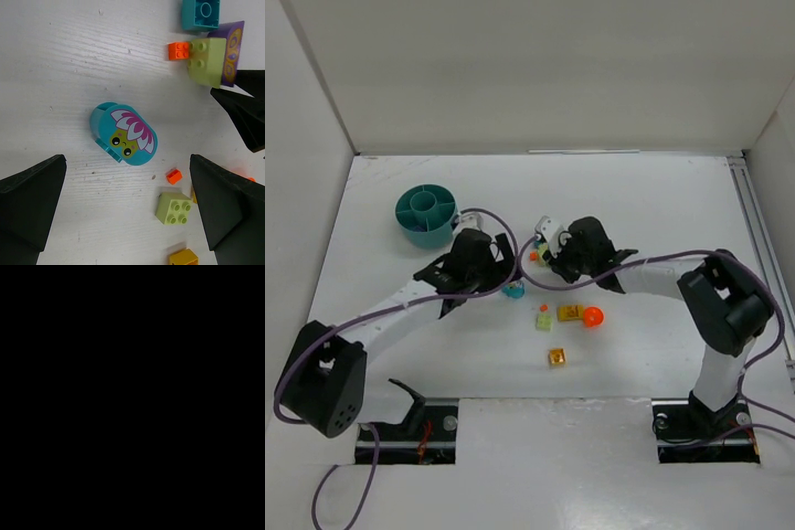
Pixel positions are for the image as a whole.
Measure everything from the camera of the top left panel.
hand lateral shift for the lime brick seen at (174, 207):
Right 5.0cm
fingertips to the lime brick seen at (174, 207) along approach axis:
0.7cm
